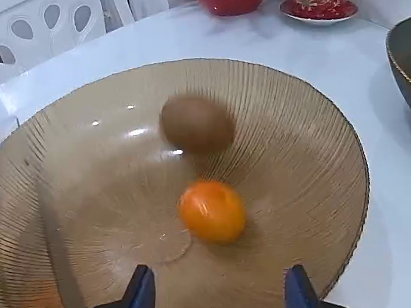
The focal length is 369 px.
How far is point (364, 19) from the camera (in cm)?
51.7
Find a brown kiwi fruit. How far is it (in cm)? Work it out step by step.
Location: (197, 123)
Edges: (160, 116), (235, 134)
Apparent size = √((235 - 160)² + (134 - 116)²) = 77 px
Real size ≈ 6.5 cm
Distance = focal length · real size / apparent size = 369 · 6.5 / 77 = 31.1 cm
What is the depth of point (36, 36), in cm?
62.2
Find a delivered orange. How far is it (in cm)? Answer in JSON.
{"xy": [212, 211], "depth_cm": 23.5}
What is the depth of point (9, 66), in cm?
61.4
